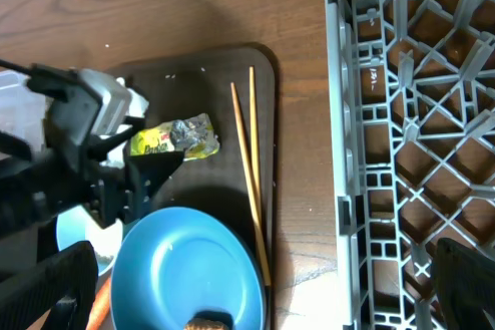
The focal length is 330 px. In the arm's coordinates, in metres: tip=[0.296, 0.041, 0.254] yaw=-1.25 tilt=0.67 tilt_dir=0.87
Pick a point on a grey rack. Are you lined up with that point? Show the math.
Grey rack: pixel (375, 243)
Where the gripper would land if lowered straight down: (355, 219)
Offset right in the image ≈ 0.009 m
Offset up in the image ≈ -0.027 m
Image right, in the arm's axes = (cos(yaw), sin(yaw)) = (cos(-1.25), sin(-1.25)) = (0.315, -0.949)
Image up, in the arm's axes = (-sin(yaw), cos(yaw)) = (0.949, 0.315)
Move = offset right · image right + offset up · image up = 0.009 · (0.315, -0.949) + (-0.027) · (0.949, 0.315) = (-0.023, -0.017) m
Target = tip + move = (0.296, 0.041) + (-0.023, -0.017) = (0.273, 0.024) m
Length of the move = √((-0.023)² + (-0.017)²) = 0.029 m
Lined up (within 0.02 m)? 0.029 ≥ 0.02, so no
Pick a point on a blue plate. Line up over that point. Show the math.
Blue plate: pixel (185, 276)
Where the gripper would land if lowered straight down: (355, 219)
Offset right in the image ≈ -0.220 m
Offset up in the image ≈ -0.084 m
Image right, in the arm's axes = (cos(yaw), sin(yaw)) = (cos(-1.25), sin(-1.25)) = (0.315, -0.949)
Image up, in the arm's axes = (-sin(yaw), cos(yaw)) = (0.949, 0.315)
Move = offset right · image right + offset up · image up = -0.220 · (0.315, -0.949) + (-0.084) · (0.949, 0.315) = (-0.149, 0.182) m
Target = tip + move = (0.296, 0.041) + (-0.149, 0.182) = (0.147, 0.223) m
Length of the move = √((-0.149)² + 0.182²) = 0.235 m
Lined up before the move (within 0.02 m)? 0.235 ≥ 0.02, so no
